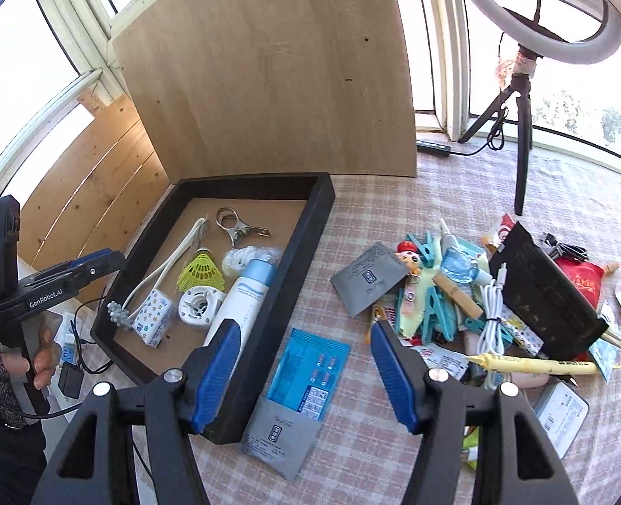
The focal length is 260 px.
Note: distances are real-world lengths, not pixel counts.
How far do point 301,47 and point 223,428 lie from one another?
45.3 centimetres

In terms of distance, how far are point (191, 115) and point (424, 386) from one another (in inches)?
20.60

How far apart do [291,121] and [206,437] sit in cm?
42.5

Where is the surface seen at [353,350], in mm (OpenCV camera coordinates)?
(45, 102, 259)

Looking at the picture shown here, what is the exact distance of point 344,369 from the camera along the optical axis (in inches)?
9.82

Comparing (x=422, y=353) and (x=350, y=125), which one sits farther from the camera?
(x=350, y=125)

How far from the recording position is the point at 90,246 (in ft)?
1.371

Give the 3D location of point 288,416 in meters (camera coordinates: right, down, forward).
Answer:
(-0.021, 0.164, 0.226)

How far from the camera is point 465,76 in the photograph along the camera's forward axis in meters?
0.291

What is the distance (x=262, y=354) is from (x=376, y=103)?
0.338 meters

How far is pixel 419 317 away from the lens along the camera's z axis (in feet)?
0.754

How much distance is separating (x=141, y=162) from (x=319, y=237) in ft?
1.616

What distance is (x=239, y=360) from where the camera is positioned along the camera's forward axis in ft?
0.768

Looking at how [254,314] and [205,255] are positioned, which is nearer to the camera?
[254,314]

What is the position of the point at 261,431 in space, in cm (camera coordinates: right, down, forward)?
(-4.9, 18.3, 22.0)

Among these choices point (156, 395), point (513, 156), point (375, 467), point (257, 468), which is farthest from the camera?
point (513, 156)

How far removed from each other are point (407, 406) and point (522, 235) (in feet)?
0.697

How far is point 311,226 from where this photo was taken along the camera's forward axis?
12.58 inches

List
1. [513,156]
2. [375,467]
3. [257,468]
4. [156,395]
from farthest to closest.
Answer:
[513,156], [257,468], [375,467], [156,395]

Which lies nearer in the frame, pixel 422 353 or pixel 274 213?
pixel 422 353

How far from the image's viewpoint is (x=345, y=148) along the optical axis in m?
0.372

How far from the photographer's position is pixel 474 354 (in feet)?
0.639

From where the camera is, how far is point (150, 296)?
34.0 cm
